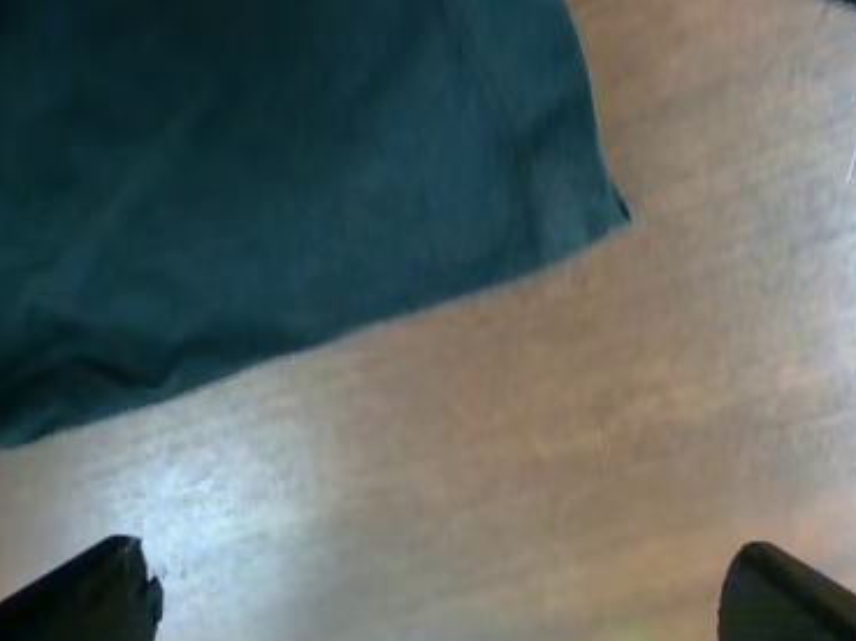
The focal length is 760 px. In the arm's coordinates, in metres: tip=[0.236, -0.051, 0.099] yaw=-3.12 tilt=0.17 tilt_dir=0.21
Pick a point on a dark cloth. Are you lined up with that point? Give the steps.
Dark cloth: at (135, 131)
Where the gripper would land: (512, 249)
Offset right in the image ≈ -0.099 m
Offset up in the image ≈ 0.026 m
Image right, in the arm's axes = (cos(yaw), sin(yaw)) = (cos(-3.12), sin(-3.12)) = (-1.000, -0.022)
Image up, in the arm's axes = (-sin(yaw), cos(yaw)) = (0.022, -1.000)
Move = offset right * image right + offset up * image up = -0.099 * (-1.000, -0.022) + 0.026 * (0.022, -1.000) = (0.100, -0.024) m
Target = tip + move = (0.236, -0.051) + (0.100, -0.024) = (0.336, -0.075) m
Length of the move = sqrt(0.100^2 + (-0.024)^2) = 0.103 m
Lined up (within 0.02 m)? 0.103 >= 0.02, so no
